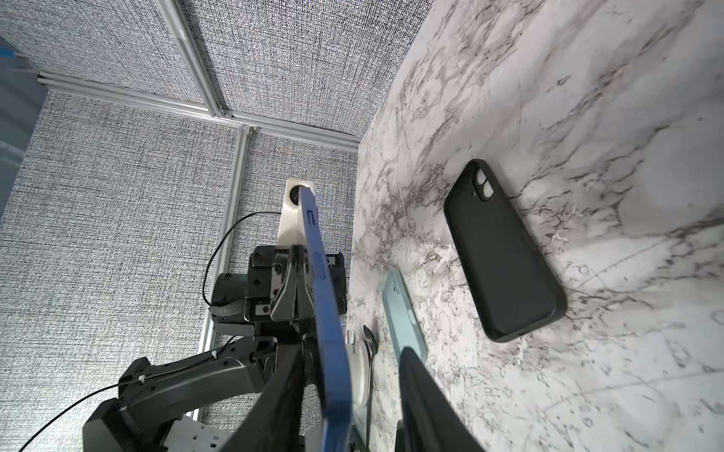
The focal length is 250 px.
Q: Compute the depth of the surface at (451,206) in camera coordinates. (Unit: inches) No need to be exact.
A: 12 inches
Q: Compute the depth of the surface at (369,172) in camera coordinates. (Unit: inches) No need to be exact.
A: 27 inches
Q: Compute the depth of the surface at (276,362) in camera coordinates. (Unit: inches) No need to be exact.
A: 13 inches
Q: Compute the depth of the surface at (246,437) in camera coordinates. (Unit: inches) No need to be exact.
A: 2 inches
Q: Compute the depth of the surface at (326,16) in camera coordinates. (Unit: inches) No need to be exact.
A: 20 inches
